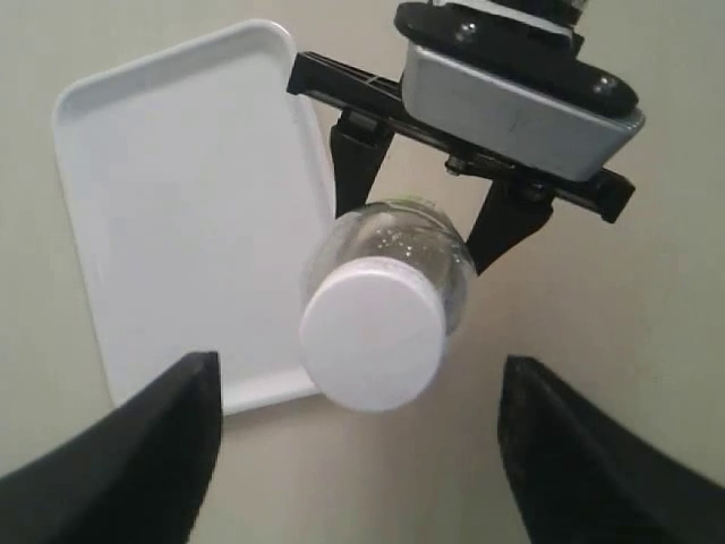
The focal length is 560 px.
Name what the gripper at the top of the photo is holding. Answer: A clear bottle with a white cap.
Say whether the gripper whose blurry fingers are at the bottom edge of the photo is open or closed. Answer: The gripper is open.
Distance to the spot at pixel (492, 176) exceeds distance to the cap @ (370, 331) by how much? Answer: Approx. 0.10 metres.
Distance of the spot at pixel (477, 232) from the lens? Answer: Approx. 0.27 metres.
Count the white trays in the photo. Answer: One white tray.
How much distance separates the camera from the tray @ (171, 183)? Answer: Approx. 0.41 metres.
